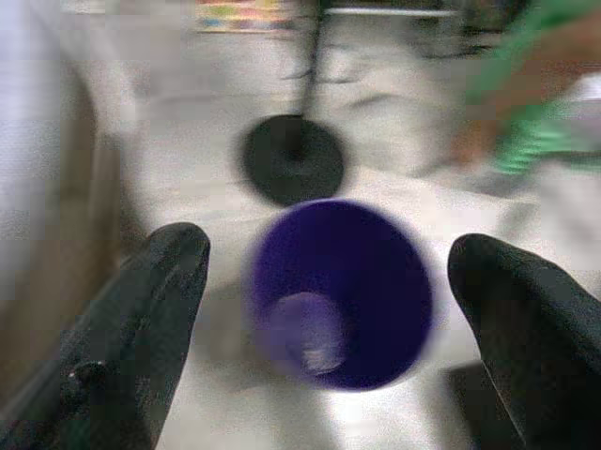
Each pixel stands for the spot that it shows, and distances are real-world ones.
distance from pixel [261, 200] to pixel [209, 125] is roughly 0.241 m
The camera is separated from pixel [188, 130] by 0.928 m.
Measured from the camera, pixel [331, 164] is 0.939 m away.
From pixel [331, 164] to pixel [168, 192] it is 0.388 m.
